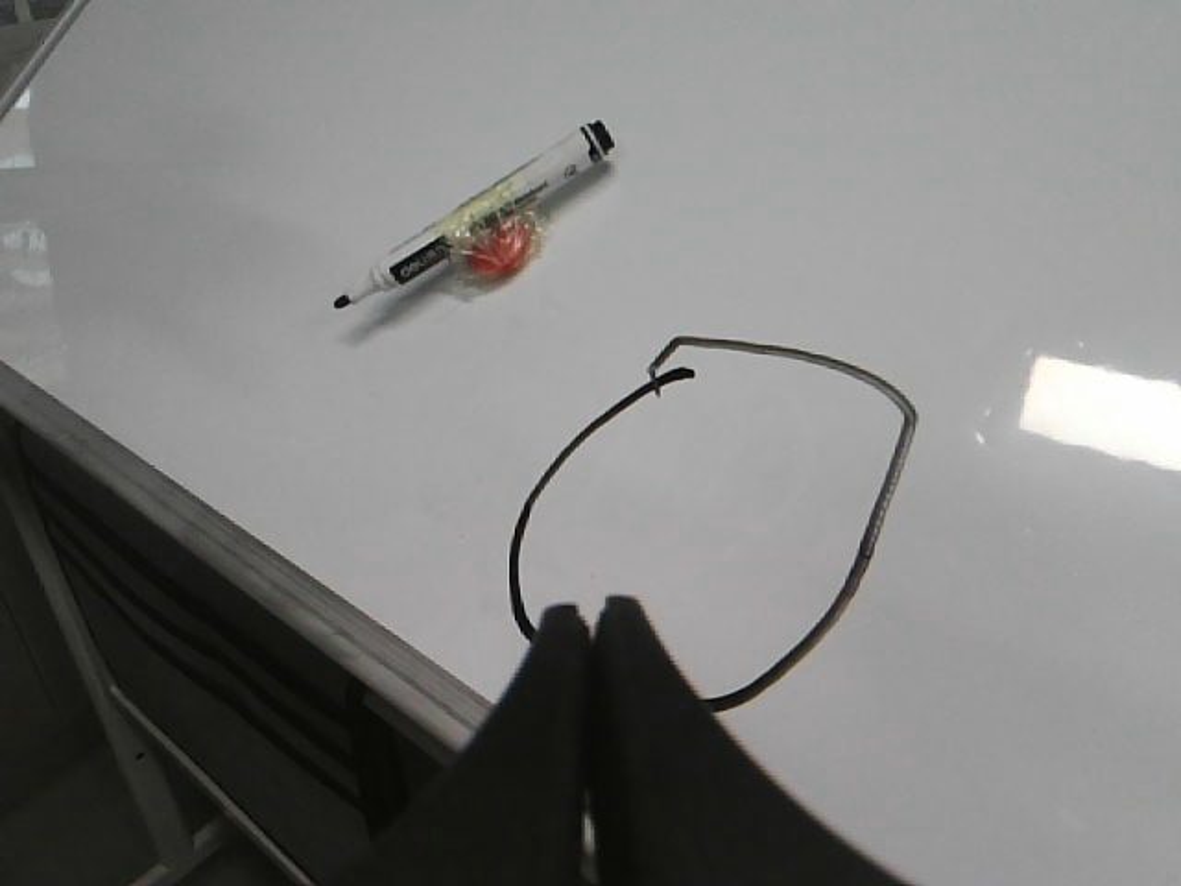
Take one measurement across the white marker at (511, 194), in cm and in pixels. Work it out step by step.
Real size ≈ 13.8 cm
Endpoints: (338, 307), (607, 132)
Size in pixels = √((607 − 338)² + (307 − 132)²) = 321 px
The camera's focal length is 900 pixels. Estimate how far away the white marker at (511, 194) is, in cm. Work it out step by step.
Depth = focal length × real size ÷ size in pixels = 900 × 13.8 ÷ 321 = 38.7 cm
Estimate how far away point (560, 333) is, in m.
0.365
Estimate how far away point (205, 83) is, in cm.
53.7
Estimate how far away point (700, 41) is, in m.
0.395
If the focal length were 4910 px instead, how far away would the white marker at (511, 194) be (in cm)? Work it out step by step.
Depth = focal length × real size ÷ size in pixels = 4910 × 13.8 ÷ 321 = 211.1 cm
